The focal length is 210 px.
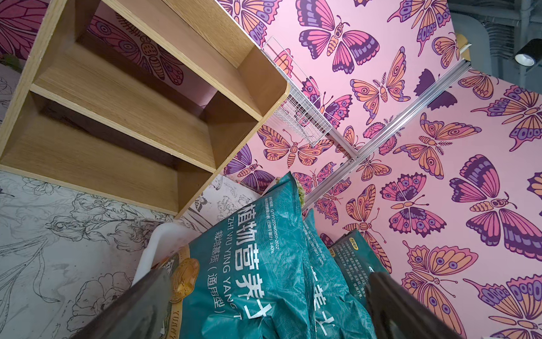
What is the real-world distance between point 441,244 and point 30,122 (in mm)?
1116

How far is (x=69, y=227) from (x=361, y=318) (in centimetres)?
47.7

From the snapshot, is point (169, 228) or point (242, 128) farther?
point (242, 128)

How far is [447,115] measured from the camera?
0.85m

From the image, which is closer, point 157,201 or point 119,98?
point 119,98

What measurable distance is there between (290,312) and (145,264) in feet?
0.68

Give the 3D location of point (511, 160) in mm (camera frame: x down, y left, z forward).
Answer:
(-27, -758, 682)

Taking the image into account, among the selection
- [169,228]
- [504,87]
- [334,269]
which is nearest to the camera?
[334,269]

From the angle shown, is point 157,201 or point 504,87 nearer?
point 157,201

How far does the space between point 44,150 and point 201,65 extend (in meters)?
0.33

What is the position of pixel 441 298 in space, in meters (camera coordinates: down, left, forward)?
(0.372, -0.527, 0.683)

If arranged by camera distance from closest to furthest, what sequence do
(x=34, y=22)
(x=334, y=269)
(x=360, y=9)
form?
(x=334, y=269) → (x=34, y=22) → (x=360, y=9)

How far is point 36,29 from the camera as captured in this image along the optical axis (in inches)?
18.19

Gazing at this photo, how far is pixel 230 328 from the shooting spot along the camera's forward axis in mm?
240

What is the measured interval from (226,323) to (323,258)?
6.90 inches

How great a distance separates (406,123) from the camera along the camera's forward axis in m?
0.96

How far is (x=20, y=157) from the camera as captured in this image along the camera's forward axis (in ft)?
1.16

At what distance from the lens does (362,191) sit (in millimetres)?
985

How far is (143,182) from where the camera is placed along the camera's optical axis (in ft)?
1.67

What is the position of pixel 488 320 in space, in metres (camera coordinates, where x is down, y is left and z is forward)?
(0.384, -0.593, 0.605)

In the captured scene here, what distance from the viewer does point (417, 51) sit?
798 mm

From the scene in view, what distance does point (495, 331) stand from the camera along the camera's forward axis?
59.1 cm

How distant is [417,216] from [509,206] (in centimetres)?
23.8
